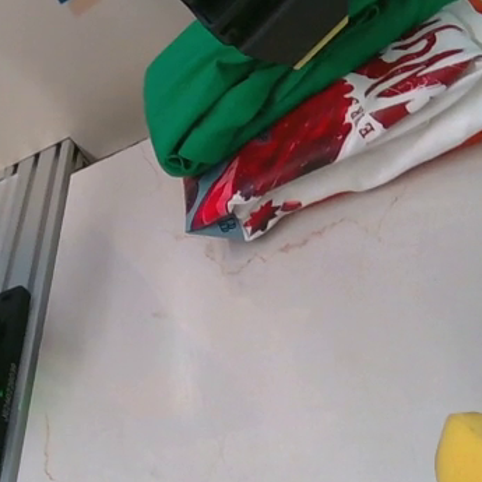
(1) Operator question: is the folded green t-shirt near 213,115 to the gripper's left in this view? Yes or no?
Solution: no
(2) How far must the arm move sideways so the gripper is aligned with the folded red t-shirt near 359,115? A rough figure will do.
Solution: right 10 cm
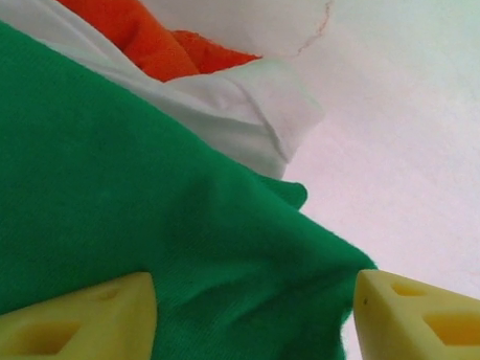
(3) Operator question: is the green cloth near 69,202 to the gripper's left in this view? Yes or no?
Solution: yes
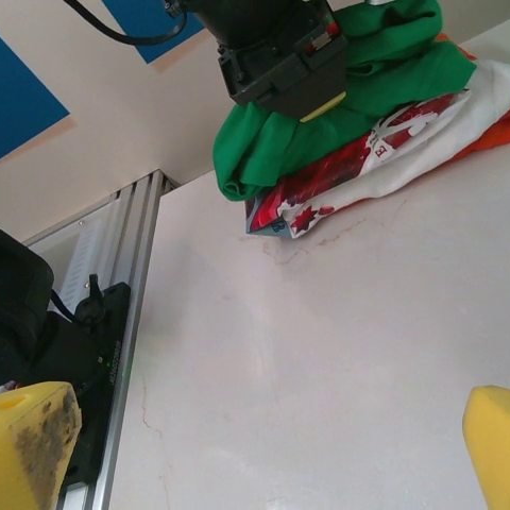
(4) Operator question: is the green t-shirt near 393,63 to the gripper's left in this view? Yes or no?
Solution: no
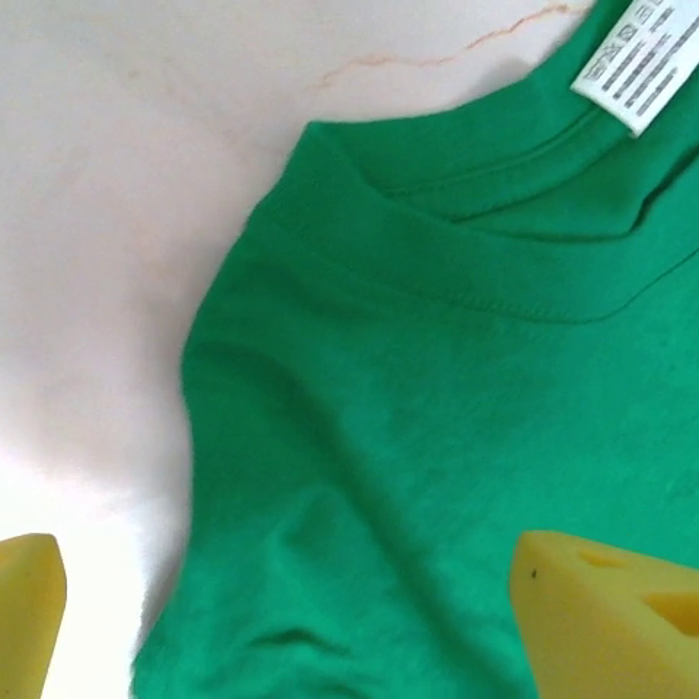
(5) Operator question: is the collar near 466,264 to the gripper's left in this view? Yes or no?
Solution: no
